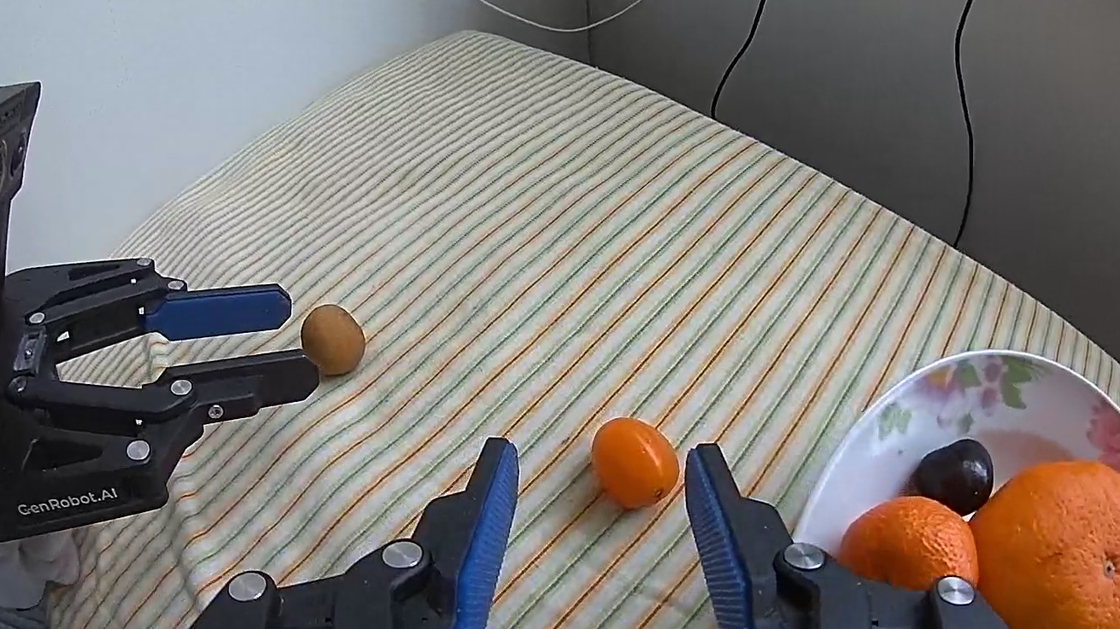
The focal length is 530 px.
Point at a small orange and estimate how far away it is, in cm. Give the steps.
Pixel: (636, 463)
Edges: (615, 418), (654, 502)
Size in pixels = √((654 - 615)² + (502 - 418)²) = 93 px
Real size ≈ 2.7 cm
Distance from the camera = focal length × real size / size in pixels = 530 × 2.7 / 93 = 15.4 cm
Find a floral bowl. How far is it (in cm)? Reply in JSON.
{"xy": [1025, 405], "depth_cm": 13.5}
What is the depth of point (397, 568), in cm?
7.1
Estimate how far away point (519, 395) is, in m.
0.178
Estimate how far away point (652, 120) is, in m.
0.275
